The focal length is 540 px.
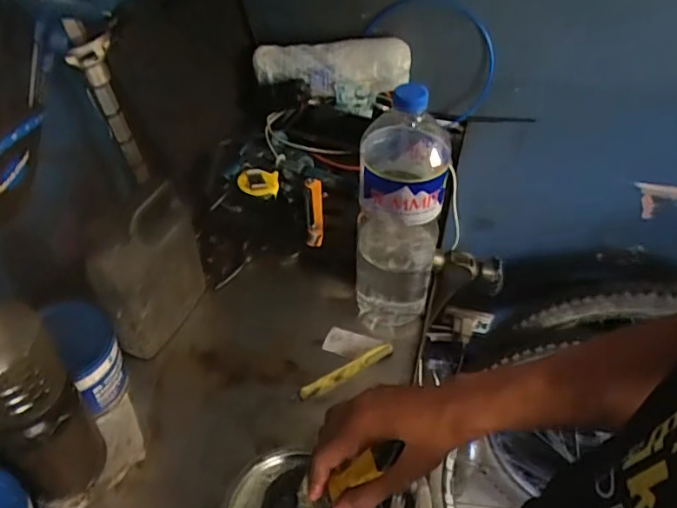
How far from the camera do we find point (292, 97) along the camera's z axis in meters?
0.870

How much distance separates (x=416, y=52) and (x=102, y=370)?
0.713m

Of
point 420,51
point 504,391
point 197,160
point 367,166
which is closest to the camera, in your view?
point 504,391

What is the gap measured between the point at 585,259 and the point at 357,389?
2.221 ft

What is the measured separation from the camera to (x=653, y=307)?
3.158ft

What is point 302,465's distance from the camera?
1.807ft

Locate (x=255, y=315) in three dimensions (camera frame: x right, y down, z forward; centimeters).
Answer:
(-10.8, 7.9, 69.6)

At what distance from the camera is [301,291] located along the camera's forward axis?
0.723m

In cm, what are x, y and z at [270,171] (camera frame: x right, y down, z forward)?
(-9.9, -11.9, 78.4)

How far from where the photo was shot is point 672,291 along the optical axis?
93.9cm

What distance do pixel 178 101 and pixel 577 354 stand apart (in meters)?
0.726

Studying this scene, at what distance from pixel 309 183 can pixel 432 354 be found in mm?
705

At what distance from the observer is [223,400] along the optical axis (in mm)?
623

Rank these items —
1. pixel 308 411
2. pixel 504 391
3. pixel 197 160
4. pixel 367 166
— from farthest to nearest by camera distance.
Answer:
1. pixel 197 160
2. pixel 308 411
3. pixel 367 166
4. pixel 504 391

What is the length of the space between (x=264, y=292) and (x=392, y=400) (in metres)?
0.299

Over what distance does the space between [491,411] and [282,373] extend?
273mm

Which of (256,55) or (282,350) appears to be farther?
(256,55)

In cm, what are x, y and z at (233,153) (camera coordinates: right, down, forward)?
(-15.9, -15.1, 81.3)

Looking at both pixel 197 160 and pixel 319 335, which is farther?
pixel 197 160

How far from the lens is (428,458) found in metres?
0.448

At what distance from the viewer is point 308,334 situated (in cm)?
68.4

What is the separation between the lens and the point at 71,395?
1.577 feet

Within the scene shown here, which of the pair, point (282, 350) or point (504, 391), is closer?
point (504, 391)
